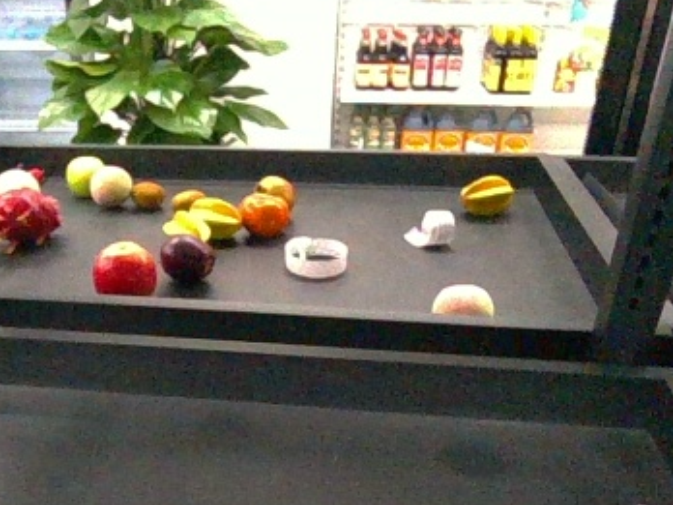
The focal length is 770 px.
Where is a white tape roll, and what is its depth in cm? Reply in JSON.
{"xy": [316, 260], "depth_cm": 119.8}
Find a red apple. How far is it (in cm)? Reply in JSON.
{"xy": [122, 269], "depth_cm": 107.8}
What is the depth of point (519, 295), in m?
1.114
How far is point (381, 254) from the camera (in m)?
1.246
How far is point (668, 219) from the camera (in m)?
0.775
